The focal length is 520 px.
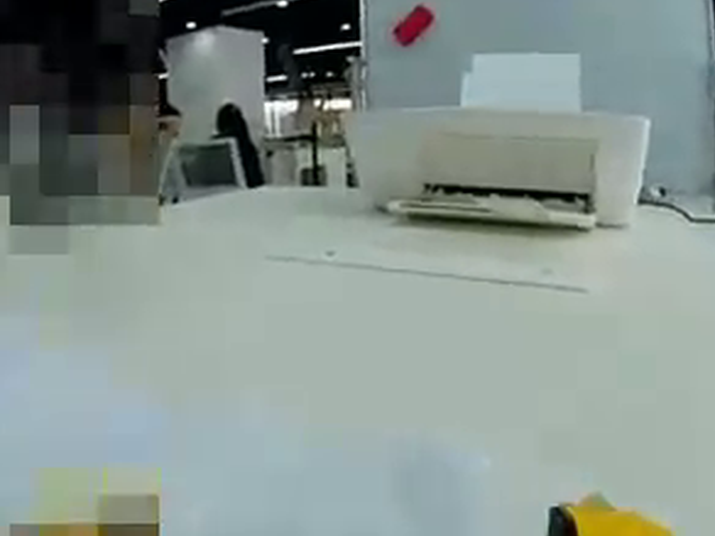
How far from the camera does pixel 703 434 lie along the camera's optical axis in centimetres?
16.8

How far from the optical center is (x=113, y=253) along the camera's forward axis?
0.550 m

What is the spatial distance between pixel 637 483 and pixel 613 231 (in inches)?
20.59

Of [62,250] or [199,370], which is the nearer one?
[199,370]

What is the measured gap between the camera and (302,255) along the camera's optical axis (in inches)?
19.65

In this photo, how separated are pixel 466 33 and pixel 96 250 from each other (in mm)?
970

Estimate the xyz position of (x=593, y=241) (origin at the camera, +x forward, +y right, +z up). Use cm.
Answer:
(54.4, 26.9, 3.2)

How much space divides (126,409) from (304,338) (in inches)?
4.41

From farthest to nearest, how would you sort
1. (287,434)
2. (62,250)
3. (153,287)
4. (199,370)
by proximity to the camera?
(62,250), (153,287), (199,370), (287,434)

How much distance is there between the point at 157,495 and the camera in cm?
15.1

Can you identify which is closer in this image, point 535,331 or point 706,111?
point 535,331

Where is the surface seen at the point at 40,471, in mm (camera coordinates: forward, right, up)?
(156, -119, -76)

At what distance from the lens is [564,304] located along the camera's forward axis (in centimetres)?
33.4

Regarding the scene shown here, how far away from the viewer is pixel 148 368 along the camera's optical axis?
0.252 m

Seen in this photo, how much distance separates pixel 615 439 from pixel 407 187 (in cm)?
60.3

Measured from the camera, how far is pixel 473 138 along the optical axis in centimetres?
66.5

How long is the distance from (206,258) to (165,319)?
0.186 meters

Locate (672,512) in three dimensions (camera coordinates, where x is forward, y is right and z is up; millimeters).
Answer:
(130, 102, -78)

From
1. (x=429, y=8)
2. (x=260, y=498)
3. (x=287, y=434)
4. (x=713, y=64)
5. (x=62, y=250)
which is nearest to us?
(x=260, y=498)

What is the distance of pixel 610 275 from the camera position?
0.405m

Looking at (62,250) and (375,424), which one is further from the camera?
(62,250)

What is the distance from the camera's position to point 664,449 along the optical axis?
0.539ft

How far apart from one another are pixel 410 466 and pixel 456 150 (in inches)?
22.70
